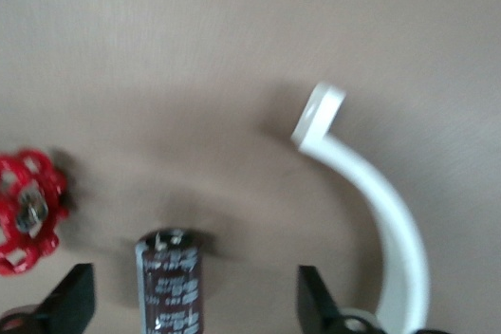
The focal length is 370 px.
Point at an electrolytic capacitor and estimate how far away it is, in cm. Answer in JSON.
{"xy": [169, 290], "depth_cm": 15.6}
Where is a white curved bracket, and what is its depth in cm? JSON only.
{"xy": [380, 211], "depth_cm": 15.7}
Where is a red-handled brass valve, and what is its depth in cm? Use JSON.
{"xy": [11, 211], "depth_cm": 13.6}
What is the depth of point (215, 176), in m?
0.175
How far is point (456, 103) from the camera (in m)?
0.166
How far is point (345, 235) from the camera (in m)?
0.178
